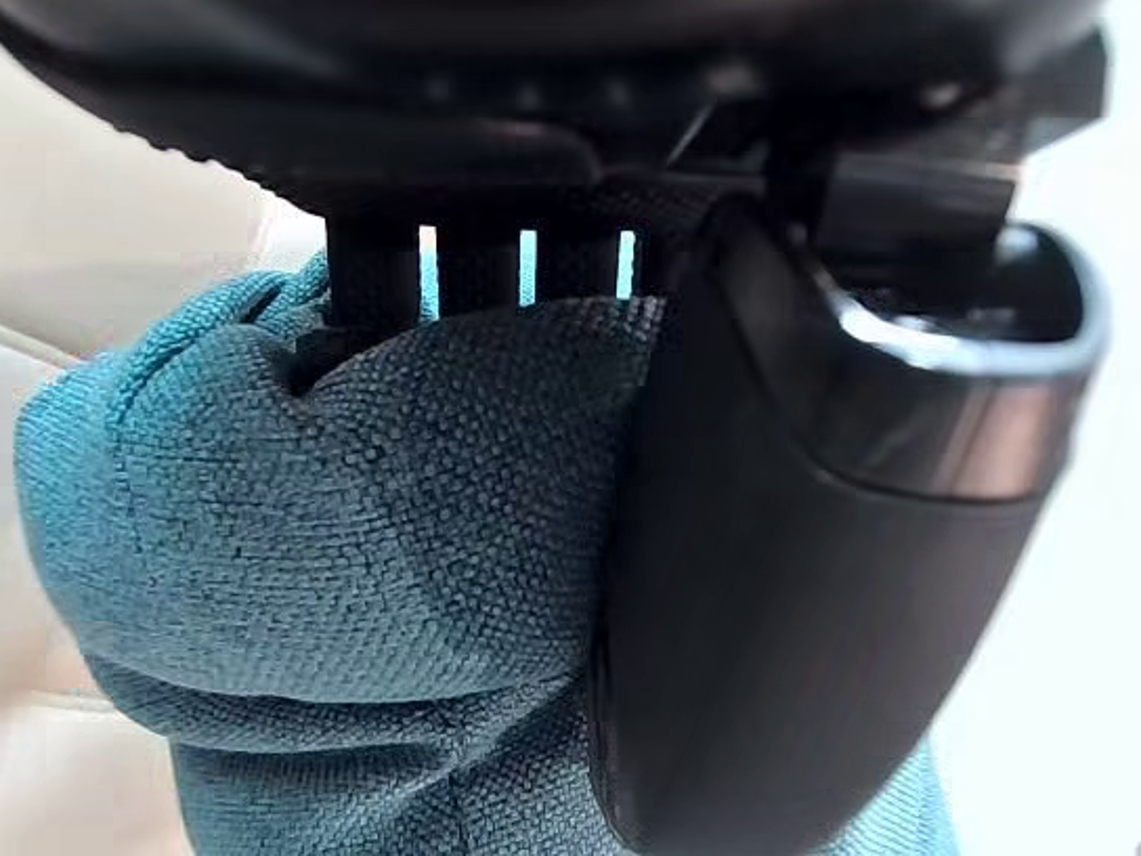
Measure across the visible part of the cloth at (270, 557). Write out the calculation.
True span ≈ 6.4 cm
Endpoints: (29, 540), (596, 582)
Span in pixels = sqrt((596 - 29)^2 + (582 - 540)^2) = 569 px
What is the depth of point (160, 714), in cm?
7.7
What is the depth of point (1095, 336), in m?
0.047
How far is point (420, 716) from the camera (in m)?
0.073
